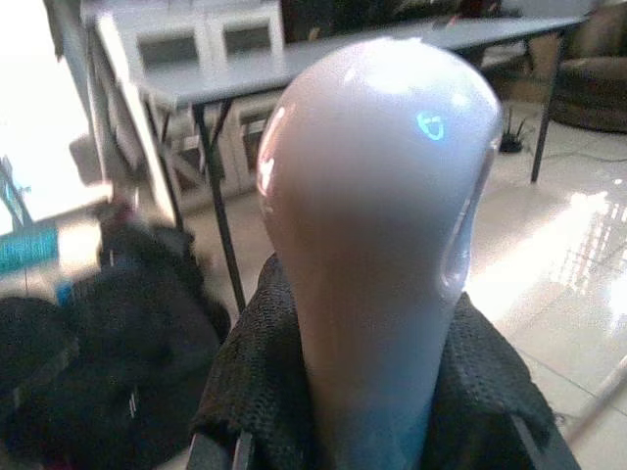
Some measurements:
Q: Could you tell me how far apart the surface at 287,306 and the surface at 572,295 really are?
A: roughly 1326 millimetres
Q: distance the surface at 534,313 and the surface at 226,366
A: roughly 1223 millimetres
Q: Work out how far the surface at 610,424 is from the camera's viewpoint.
A: roughly 834 millimetres
Q: Tell me the distance from the camera to the surface at 572,295.
A: roughly 1155 millimetres
